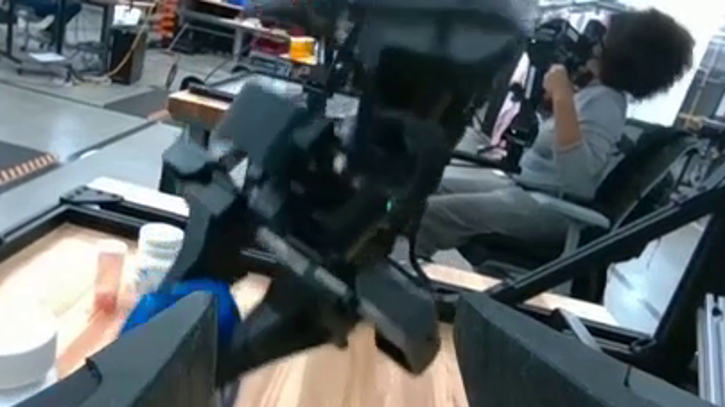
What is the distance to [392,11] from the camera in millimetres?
268

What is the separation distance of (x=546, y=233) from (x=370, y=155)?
1.441m

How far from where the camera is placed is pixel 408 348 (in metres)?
0.287

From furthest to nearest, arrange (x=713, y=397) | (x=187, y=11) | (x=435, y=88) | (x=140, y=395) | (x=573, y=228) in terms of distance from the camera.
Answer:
(x=187, y=11) → (x=573, y=228) → (x=713, y=397) → (x=435, y=88) → (x=140, y=395)

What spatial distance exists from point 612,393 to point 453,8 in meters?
0.225

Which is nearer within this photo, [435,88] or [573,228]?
[435,88]

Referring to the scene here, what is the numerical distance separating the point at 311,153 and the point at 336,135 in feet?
0.051

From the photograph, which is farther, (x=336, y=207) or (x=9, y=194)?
(x=9, y=194)

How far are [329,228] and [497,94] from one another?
0.103 m

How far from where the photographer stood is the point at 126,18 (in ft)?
15.573

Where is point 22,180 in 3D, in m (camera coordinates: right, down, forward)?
(-1.725, -0.121, 2.766)

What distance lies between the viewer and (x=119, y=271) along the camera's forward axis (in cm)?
53.2

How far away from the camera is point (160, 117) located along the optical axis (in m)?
4.567

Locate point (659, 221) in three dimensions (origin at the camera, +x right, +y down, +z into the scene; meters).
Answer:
(0.303, 0.019, 0.633)

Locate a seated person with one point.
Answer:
[605,99]

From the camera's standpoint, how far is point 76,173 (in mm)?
3017

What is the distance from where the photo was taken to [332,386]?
0.499 m

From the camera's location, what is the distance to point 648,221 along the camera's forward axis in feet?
2.093
